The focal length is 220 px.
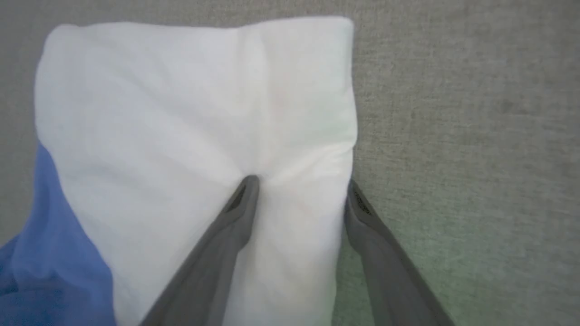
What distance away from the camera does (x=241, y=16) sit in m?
0.117

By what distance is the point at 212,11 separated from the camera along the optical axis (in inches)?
4.80

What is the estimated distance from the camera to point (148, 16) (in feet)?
0.433

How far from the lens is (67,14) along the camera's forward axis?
0.161 meters

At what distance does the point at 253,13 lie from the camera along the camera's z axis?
113 mm
